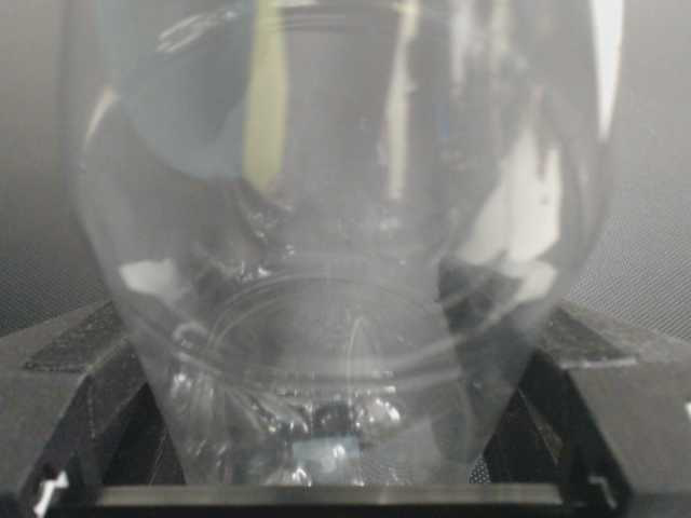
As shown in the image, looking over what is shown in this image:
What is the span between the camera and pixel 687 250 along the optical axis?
10.21 inches

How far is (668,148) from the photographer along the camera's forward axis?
28.8 centimetres
